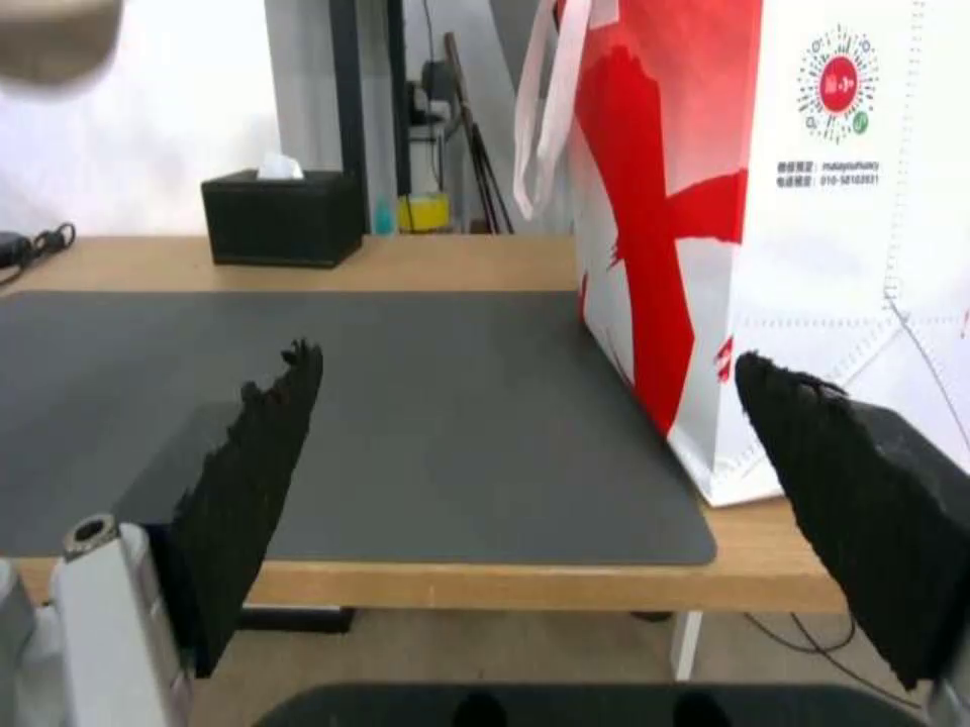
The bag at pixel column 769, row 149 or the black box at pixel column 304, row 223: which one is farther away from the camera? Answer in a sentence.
In terms of distance to the camera, between the bag at pixel column 769, row 149 and the black box at pixel column 304, row 223 the larger belongs to the black box.
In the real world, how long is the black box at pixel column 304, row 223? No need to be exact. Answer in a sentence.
The real-world length of the black box at pixel column 304, row 223 comes to approximately 9 in.
